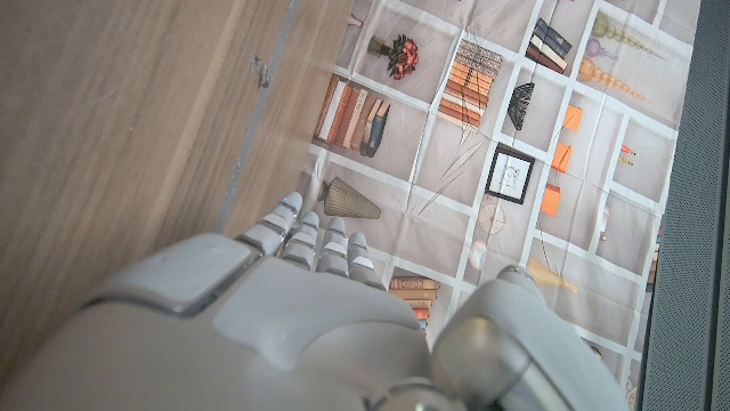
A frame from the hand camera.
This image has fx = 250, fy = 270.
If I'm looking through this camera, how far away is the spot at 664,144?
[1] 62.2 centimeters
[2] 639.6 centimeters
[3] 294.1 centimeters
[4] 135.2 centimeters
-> 1
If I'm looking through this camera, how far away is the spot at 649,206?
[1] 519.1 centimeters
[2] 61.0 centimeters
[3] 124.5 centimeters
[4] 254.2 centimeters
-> 2
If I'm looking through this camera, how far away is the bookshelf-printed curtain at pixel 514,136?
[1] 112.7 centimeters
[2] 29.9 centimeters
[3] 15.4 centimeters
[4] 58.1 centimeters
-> 4
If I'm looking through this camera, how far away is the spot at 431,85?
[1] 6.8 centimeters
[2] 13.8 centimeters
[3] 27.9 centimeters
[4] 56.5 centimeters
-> 4
